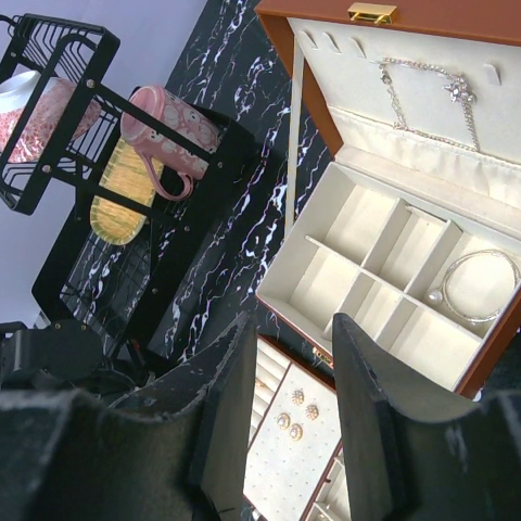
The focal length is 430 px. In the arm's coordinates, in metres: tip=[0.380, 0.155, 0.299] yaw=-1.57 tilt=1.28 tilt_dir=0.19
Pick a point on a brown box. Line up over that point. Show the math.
Brown box: pixel (418, 192)
Spot straight below the gripper: (457, 373)
Gap right in the picture ≈ -0.012 m
Gap up in the picture ≈ 0.160 m
Picture right, in the arm's axes = (cos(yaw), sin(yaw)) = (cos(-1.57), sin(-1.57)) = (0.001, -1.000)
Picture up, in the arm's axes = (-sin(yaw), cos(yaw)) = (1.000, 0.001)
Move = gap right × picture right + gap up × picture up = -0.012 × (0.001, -1.000) + 0.160 × (1.000, 0.001) = (0.160, 0.012) m
Target = tip + move = (0.380, 0.155) + (0.160, 0.012) = (0.540, 0.167) m
Length of the move = √(0.160² + 0.012²) = 0.160 m
Already lined up (within 0.02 m)? 0.160 ≥ 0.02, so no
